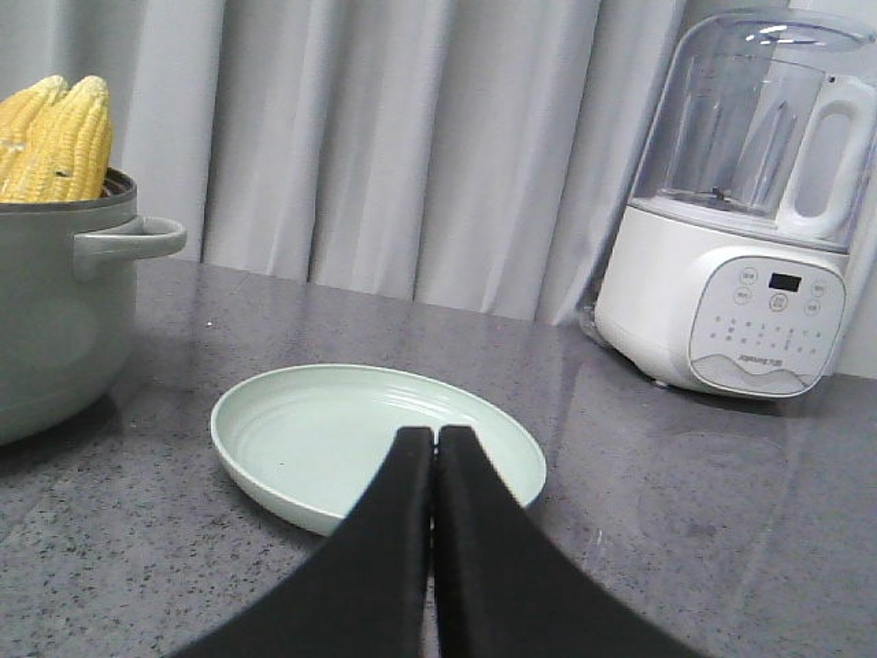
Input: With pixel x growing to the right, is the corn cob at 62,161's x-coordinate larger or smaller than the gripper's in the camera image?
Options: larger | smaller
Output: smaller
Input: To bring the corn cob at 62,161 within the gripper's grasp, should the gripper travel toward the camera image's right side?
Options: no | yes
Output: no
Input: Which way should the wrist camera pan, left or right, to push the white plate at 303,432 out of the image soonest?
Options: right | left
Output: right
